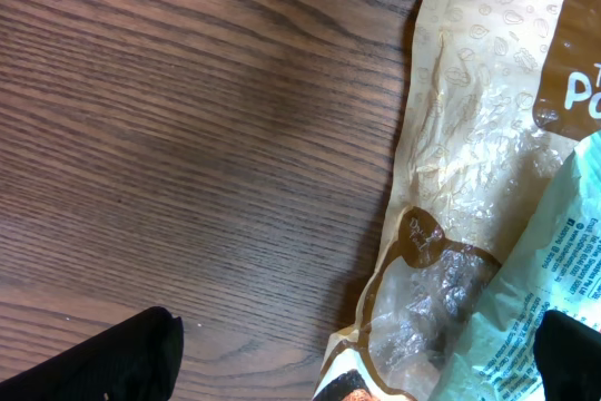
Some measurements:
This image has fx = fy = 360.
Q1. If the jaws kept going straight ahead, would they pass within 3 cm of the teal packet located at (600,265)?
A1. no

